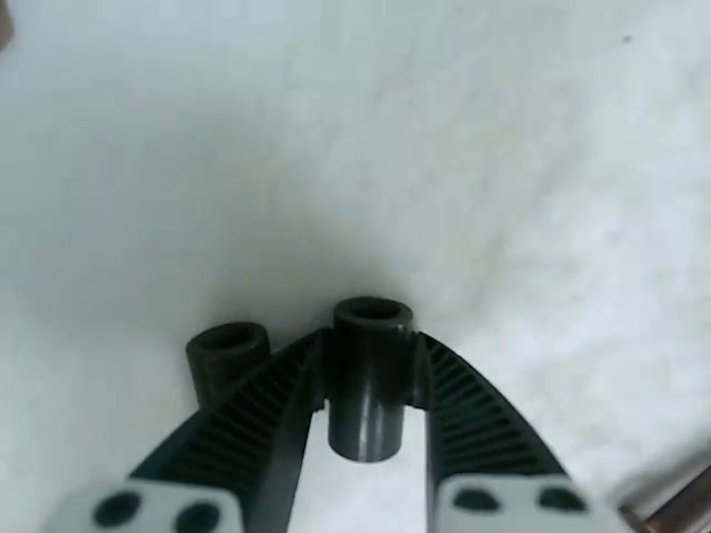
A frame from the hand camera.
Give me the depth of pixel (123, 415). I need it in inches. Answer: Around 4.8 inches
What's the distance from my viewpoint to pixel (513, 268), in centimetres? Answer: Around 12.0 centimetres
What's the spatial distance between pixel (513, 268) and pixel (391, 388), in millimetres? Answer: Around 41 millimetres
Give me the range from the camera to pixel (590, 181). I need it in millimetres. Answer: Around 116 millimetres
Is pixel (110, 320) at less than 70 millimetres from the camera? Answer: No
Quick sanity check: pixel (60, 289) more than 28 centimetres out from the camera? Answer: No
